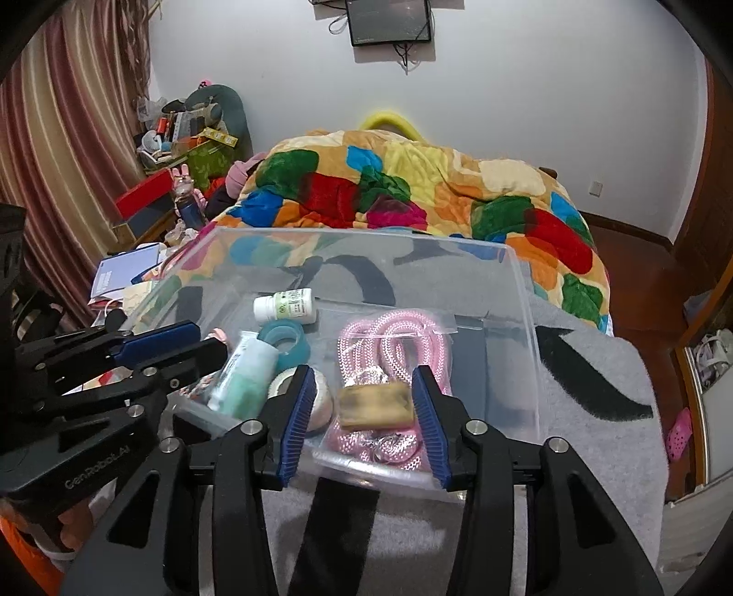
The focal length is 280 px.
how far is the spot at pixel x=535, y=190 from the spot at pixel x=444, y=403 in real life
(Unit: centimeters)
66.9 cm
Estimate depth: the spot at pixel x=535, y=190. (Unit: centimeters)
54.2 cm
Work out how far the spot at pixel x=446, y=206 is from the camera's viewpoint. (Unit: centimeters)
63.8 cm
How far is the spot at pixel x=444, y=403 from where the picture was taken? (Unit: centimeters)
9.3 cm
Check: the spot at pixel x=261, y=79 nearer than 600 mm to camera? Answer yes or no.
No
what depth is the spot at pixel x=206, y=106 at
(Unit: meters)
1.239 m
